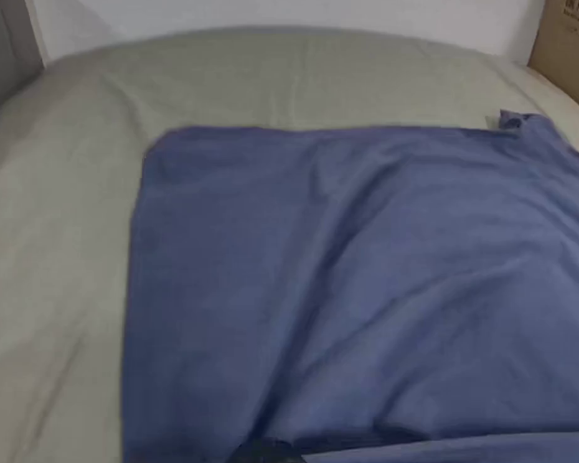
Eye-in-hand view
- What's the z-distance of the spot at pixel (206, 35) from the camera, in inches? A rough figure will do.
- 31 inches.
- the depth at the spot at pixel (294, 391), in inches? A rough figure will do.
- 7 inches.
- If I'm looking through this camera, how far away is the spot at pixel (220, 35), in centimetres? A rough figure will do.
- 80 centimetres.
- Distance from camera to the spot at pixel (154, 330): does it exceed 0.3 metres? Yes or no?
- No.
